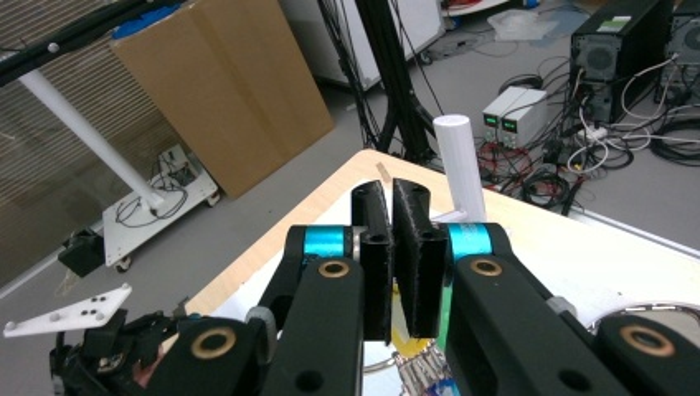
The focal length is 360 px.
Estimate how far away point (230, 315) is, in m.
0.510
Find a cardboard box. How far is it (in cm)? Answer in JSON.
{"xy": [223, 91], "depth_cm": 165.2}
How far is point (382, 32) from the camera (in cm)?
118.8
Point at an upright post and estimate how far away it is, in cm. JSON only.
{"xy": [458, 165], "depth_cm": 20.3}
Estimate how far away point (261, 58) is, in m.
1.692
